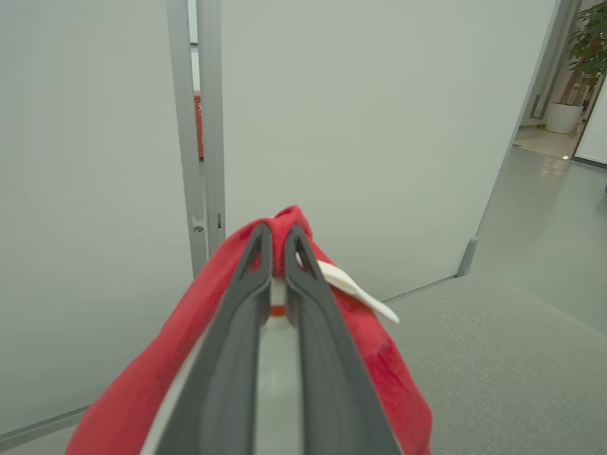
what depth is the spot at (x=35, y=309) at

Maybe 50.6 centimetres.

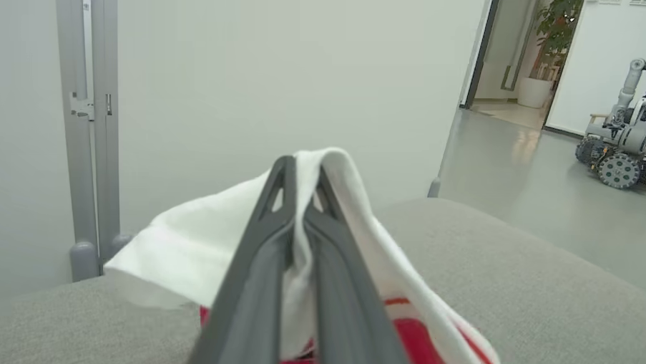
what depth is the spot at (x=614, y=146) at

Maybe 247.9 centimetres.

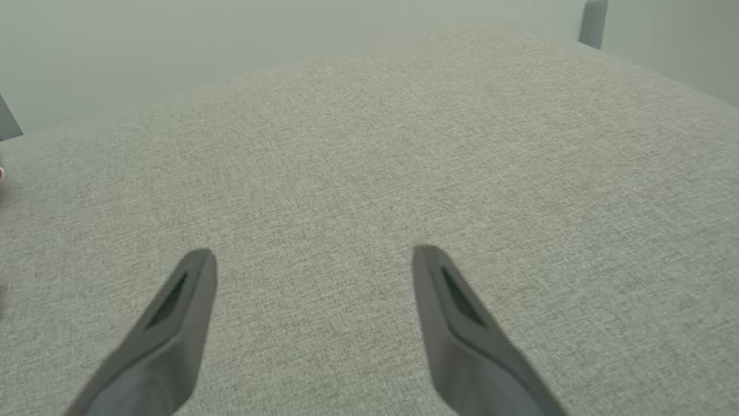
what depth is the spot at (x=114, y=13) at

Maybe 62.9 centimetres.

